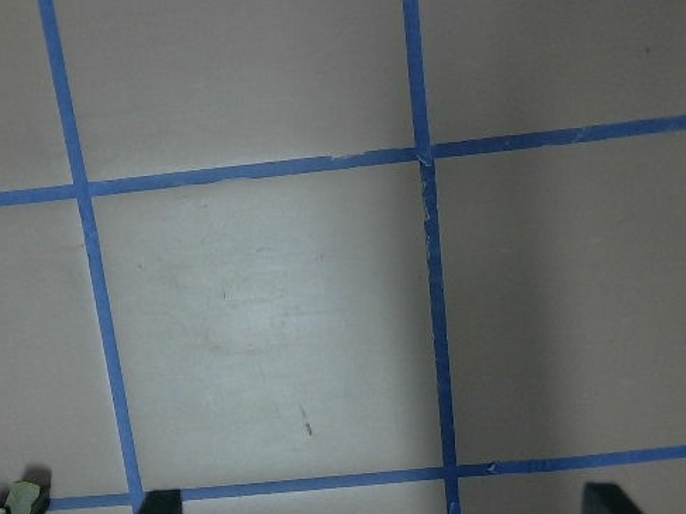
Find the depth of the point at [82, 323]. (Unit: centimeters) Depth: 47.2 cm.
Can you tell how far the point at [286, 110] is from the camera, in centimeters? Around 44.2 cm.
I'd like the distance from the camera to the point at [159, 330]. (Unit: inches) I'd say 18.6 in.
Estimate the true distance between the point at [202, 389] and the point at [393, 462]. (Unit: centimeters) Roughly 15.4 cm.
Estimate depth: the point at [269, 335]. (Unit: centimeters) About 47.2 cm from the camera.
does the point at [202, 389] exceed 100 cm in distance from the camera no
